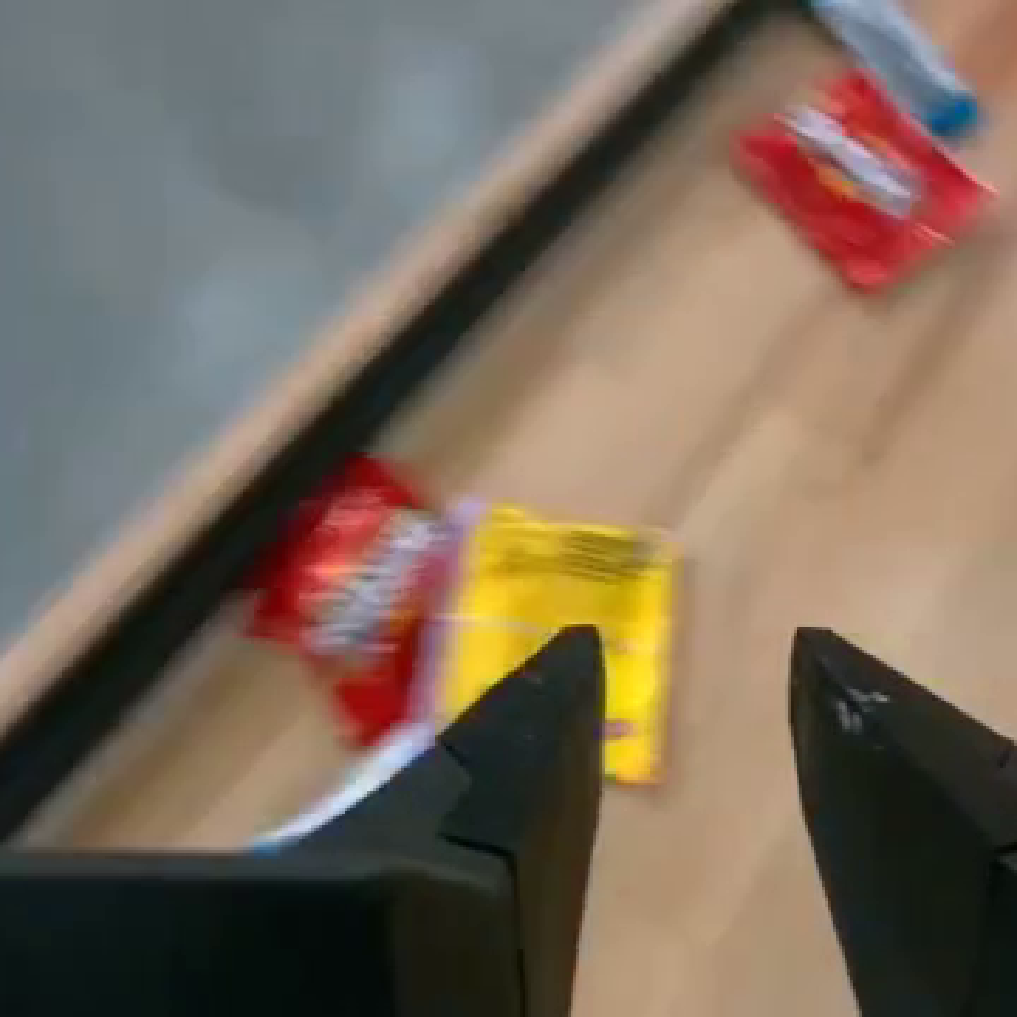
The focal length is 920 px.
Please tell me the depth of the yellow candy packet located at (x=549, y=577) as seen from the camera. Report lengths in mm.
292 millimetres
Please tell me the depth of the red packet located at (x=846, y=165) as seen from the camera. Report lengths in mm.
357 millimetres
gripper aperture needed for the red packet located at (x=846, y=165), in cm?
8 centimetres
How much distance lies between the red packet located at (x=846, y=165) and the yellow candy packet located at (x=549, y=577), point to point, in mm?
203 millimetres
